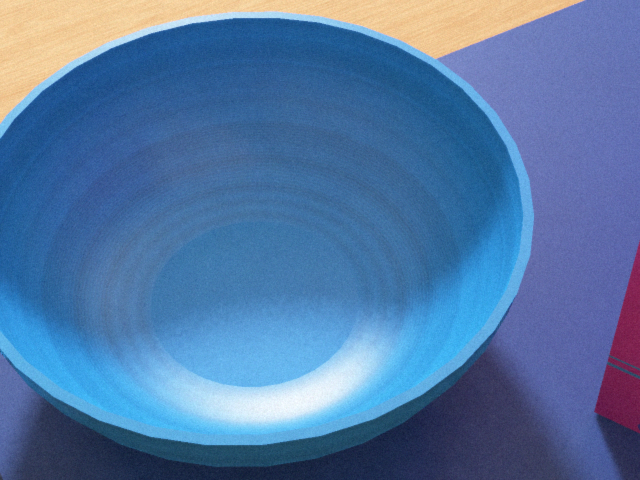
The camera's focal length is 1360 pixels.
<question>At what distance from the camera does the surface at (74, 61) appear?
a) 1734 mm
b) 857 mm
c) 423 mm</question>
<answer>c)</answer>
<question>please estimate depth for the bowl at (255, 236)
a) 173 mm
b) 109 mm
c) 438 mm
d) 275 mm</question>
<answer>c)</answer>
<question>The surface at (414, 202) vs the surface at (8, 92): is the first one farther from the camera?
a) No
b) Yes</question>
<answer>a)</answer>
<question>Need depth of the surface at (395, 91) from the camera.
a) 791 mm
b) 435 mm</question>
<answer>b)</answer>
